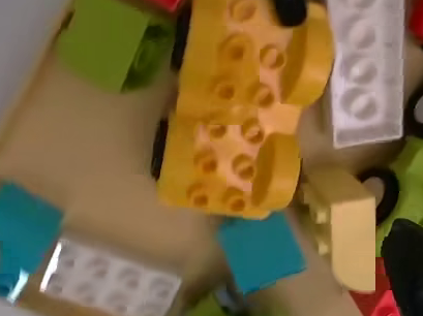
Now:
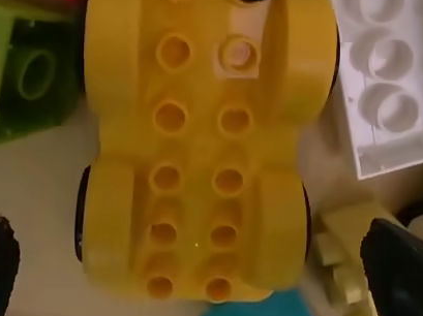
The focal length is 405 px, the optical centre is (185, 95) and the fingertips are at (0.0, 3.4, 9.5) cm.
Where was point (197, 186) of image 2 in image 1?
[235, 138]
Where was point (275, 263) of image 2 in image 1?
[276, 194]
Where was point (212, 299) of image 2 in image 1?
[233, 212]
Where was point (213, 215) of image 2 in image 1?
[242, 158]
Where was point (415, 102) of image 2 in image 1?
[375, 103]
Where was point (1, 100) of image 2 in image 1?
[130, 68]
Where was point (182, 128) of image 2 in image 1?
[231, 100]
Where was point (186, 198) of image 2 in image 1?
[227, 145]
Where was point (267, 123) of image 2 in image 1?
[283, 104]
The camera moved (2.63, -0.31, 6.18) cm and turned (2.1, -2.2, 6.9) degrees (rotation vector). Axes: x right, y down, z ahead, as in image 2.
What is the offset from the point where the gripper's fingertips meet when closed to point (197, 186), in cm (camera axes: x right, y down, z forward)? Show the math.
Match in image 1: (235, 138)
Lens distortion: small
Without the rotation = (235, 138) rotated by (-2.1, 2.2, -6.9) degrees = (257, 146)
Parallax in x = 257 − 197 = 60 px
Pixels from centre = 257 − 185 = 72 px
Depth = (focal length × move right − pixels from centre × move ahead) / parallax = (405 × 2.63 − 72 × 6.18) / 60 = (1065.15 − 444.96) / 60 = 620.19 / 60 = 10.3 cm
Right of the camera = (x − centre x) × depth / focal length = (197 − 185) × 10.3 / 405 = 0.3 cm
Down from the camera = (y − centre y) × depth / focal length = (186 − 95) × 10.3 / 405 = 2.3 cm
Offset = (right, down, depth) − fingertips = (0.3, 2.3, 10.3) − (0.0, 3.4, 9.5) = (0.3, -1.1, 0.8) cm
If I closed now, would that point be between the fingertips? maybe
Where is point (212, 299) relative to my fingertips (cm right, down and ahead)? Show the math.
Match in image 1: (233, 212)
Lens distortion: small
Without the rotation = (233, 212) rotated by (-2.1, 2.2, -6.9) degrees = (264, 221)
Parallax in y = 221 − 299 = -78 px
Pixels from centre = 221 − 95 = 126 px
Depth = (focal length × move down − pixels from centre × move ahead) / parallax = (405 × (-0.31) − 126 × 6.18) / (-78) = (-125.55 − 778.68) / (-78) = -904.23 / (-78) = 11.6 cm
Right of the camera = (x − centre x) × depth / focal length = (212 − 185) × 11.6 / 405 = 0.8 cm
Down from the camera = (y − centre y) × depth / focal length = (299 − 95) × 11.6 / 405 = 5.8 cm
Offset = (right, down, depth) − fingertips = (0.8, 5.8, 11.6) − (0.0, 3.4, 9.5) = (0.8, 2.4, 2.1) cm
If I closed now, would that point be between the fingertips? no
